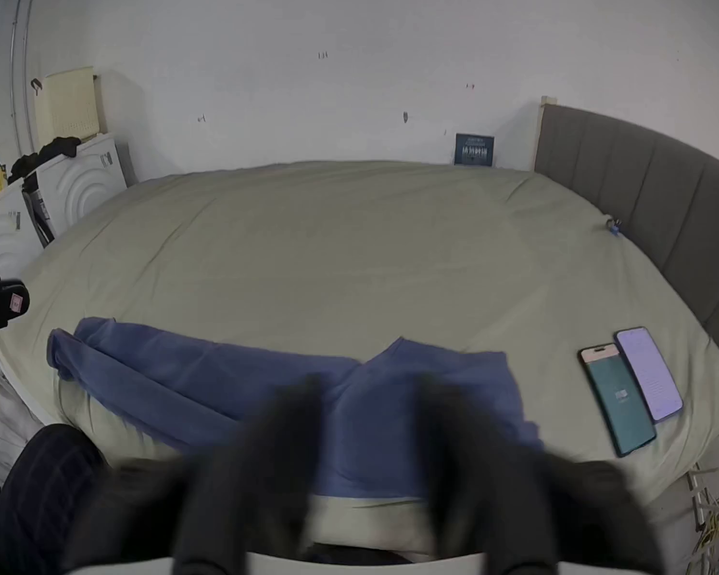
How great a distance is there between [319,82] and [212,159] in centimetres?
65.8

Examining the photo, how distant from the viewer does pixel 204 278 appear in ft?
1.47

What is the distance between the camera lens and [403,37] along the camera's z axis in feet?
2.45

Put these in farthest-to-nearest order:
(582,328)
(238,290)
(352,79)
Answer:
(352,79) > (238,290) > (582,328)

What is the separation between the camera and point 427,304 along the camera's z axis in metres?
0.38

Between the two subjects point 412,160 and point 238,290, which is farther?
point 412,160

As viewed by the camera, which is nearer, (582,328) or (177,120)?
(582,328)

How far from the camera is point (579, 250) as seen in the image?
0.44 meters

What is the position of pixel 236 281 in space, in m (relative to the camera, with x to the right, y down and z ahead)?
(-0.210, -0.007, 0.439)

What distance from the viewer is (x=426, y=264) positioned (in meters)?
0.46

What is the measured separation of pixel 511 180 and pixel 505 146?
0.35m

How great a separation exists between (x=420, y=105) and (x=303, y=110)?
49.5 centimetres

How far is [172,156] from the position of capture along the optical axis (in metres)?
1.14

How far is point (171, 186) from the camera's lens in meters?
0.93

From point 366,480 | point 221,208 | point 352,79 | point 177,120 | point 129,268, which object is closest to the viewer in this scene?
point 366,480

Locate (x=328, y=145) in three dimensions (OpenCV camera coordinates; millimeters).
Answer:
(-138, -616, 1075)

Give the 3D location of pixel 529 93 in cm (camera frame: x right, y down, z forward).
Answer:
(72.7, -80.7, 80.6)

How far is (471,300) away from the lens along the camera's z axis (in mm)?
384

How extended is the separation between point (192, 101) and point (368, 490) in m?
1.54

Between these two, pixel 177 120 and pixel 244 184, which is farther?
pixel 177 120

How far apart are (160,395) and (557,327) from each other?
51.9cm

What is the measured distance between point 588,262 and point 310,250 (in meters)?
0.55

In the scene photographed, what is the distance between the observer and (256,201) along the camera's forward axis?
70.5 centimetres
